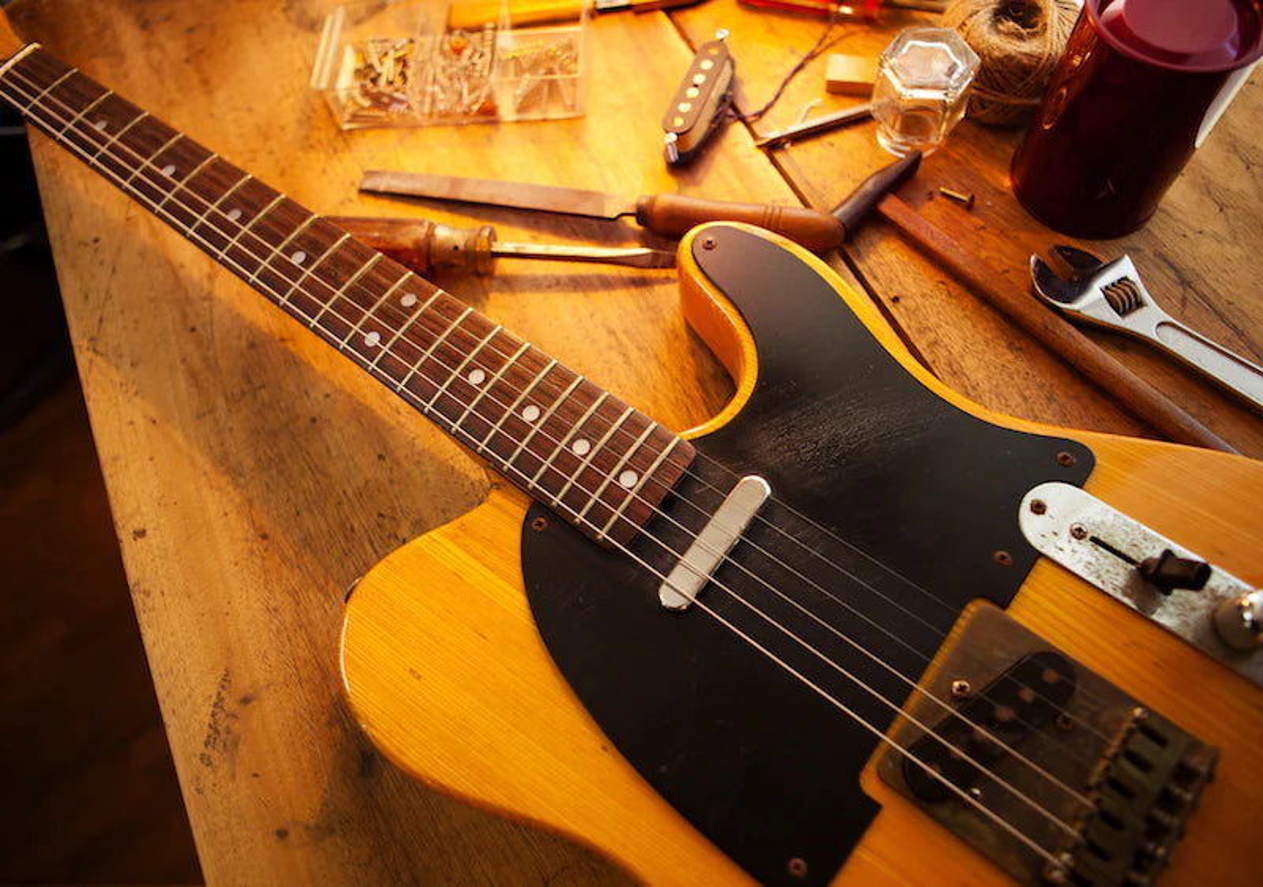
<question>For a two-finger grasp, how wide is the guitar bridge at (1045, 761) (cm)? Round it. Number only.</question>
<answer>8</answer>
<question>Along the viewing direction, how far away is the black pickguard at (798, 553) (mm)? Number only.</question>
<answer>308</answer>
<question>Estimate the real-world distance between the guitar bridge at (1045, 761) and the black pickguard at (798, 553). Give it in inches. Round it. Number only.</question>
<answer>3</answer>
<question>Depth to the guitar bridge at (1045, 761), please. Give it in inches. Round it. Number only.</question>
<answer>11</answer>
